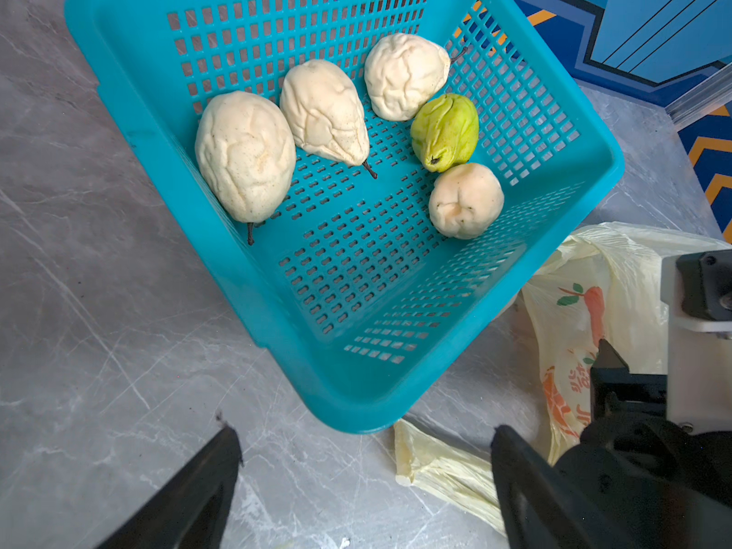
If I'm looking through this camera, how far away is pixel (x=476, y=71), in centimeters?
The depth is 33.3 cm.
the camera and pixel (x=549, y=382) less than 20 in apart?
Yes
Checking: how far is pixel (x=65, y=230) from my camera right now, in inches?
The depth is 8.3 in.
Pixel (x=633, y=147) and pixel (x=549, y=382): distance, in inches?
About 18.3 in.
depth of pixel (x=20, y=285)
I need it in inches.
Looks like 7.7 in.
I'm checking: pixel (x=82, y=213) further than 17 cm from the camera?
Yes
